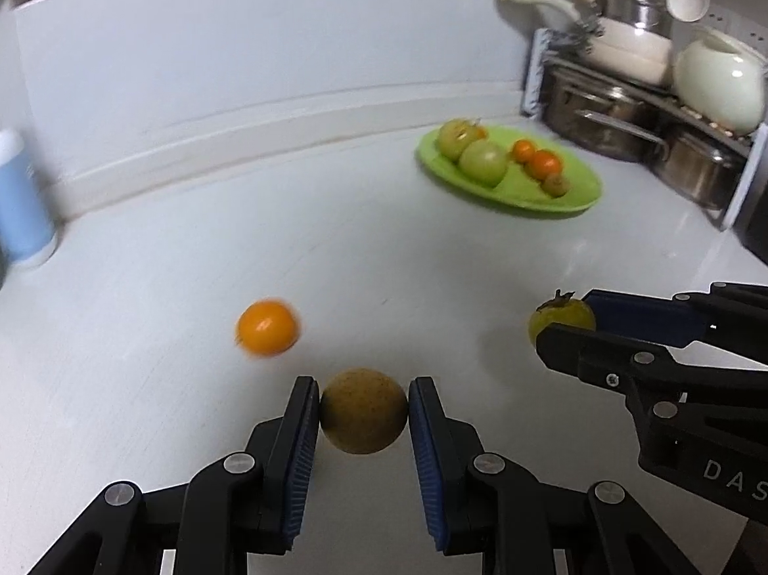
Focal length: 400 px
Give me the width of the orange at (x=267, y=330), please. No need to be exact.
=> 36 millimetres
Distance of the green plate from the lens? No need to be exact.
=> 395 millimetres
Please determine how far apart the orange at (x=267, y=330) and the green plate at (x=585, y=193) are. No need to be exact.
=> 369 millimetres
